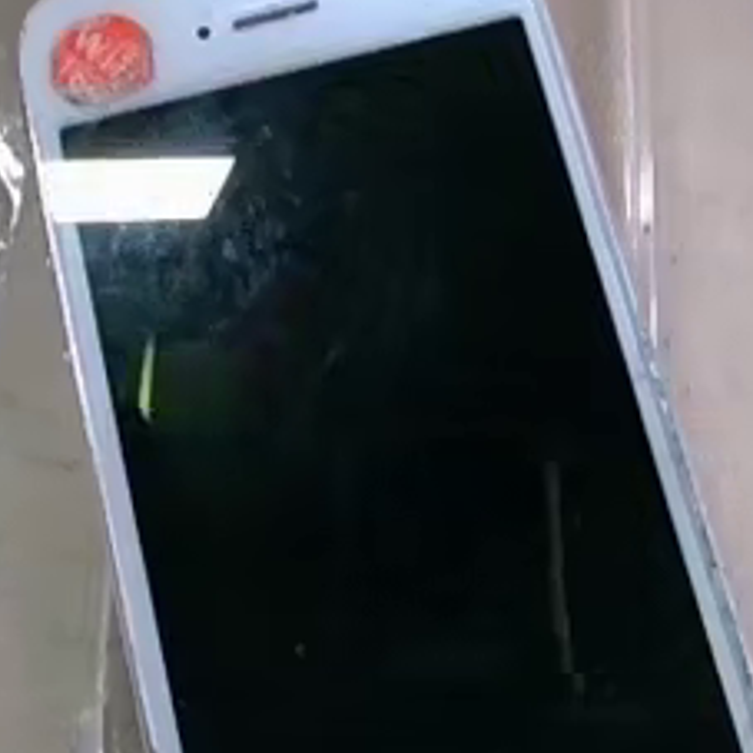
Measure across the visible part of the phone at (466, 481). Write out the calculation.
True size ≈ 5.5 cm
Edge pixels: (116, 567), (661, 434)
Apparent size = √((661 − 116)² + (567 − 434)²) = 561 px
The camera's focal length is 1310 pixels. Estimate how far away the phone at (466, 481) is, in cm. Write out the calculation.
Distance from the camera = focal length × true size / apparent size = 1310 × 5.5 / 561 = 12.8 cm
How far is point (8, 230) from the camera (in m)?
0.153
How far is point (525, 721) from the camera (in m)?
0.123
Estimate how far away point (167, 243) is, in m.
0.136
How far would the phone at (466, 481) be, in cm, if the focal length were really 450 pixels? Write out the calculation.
Distance from the camera = focal length × true size / apparent size = 450 × 5.5 / 561 = 4.4 cm
